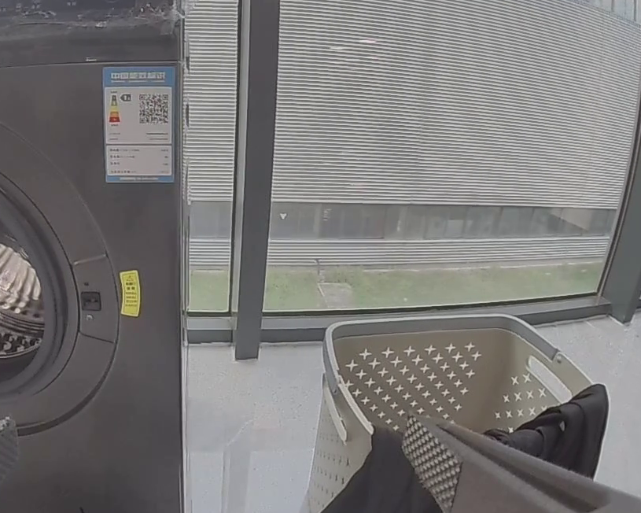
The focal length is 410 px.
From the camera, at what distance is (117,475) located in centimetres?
49.5

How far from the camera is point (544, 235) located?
56.12 inches

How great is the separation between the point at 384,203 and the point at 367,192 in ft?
0.223

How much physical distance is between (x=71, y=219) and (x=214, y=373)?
0.749 metres

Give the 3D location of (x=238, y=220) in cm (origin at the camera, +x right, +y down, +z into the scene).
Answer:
(-19.5, -8.5, 96.9)

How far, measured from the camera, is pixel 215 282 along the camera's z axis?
1.129 metres

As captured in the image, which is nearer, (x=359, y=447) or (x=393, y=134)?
(x=359, y=447)

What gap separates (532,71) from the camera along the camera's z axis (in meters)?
1.156

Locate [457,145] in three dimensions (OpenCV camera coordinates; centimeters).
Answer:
(40.5, -31.1, 117.6)

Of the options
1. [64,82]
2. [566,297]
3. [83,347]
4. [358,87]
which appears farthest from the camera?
[566,297]

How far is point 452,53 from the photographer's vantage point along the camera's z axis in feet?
3.474

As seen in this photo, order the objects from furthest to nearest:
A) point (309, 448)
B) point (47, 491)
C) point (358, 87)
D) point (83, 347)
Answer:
point (358, 87) > point (309, 448) > point (47, 491) > point (83, 347)

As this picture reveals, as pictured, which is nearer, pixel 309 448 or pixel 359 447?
pixel 359 447

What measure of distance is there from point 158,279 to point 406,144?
35.48 inches

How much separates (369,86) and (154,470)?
0.977 m

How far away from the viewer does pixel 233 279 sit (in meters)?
1.073

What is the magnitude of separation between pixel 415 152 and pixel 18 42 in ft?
3.394

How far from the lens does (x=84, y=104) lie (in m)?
0.309

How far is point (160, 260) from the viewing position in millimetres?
390

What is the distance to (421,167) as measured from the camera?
3.843 ft

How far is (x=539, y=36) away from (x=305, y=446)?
1288 millimetres

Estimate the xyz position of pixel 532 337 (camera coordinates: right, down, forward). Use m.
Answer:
(0.365, 0.138, 0.689)
